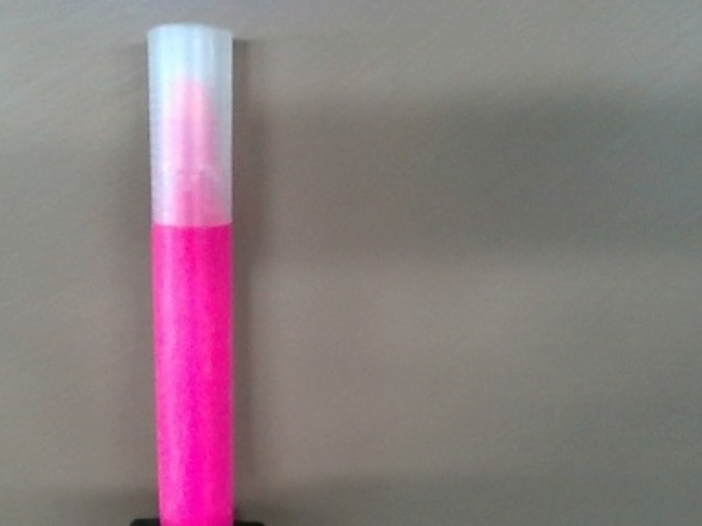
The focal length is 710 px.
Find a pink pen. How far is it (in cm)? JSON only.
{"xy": [190, 53], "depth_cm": 12.3}
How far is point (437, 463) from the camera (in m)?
0.154
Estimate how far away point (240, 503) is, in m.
0.162
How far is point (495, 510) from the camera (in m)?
0.156
